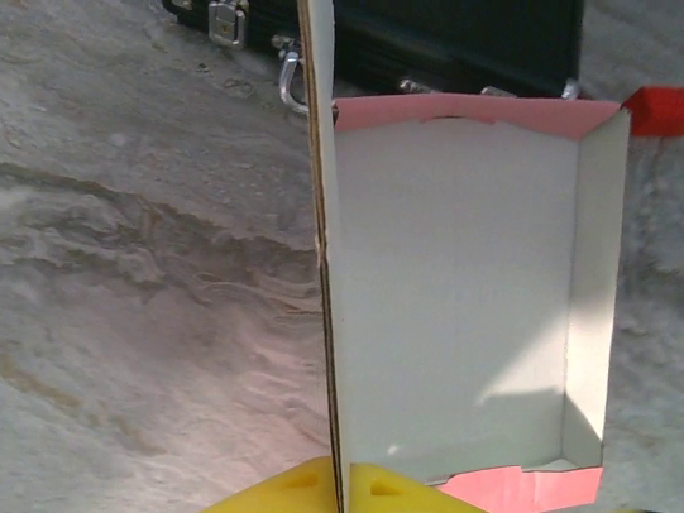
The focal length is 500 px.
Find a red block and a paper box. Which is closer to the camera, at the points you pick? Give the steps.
Red block: at (663, 110), depth ≈ 40.4 cm
Paper box: at (469, 209), depth ≈ 24.6 cm
Compare the depths: 24.6 < 40.4
Closer: paper box
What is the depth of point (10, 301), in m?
0.29
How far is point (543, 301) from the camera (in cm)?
25.9
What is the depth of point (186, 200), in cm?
32.7
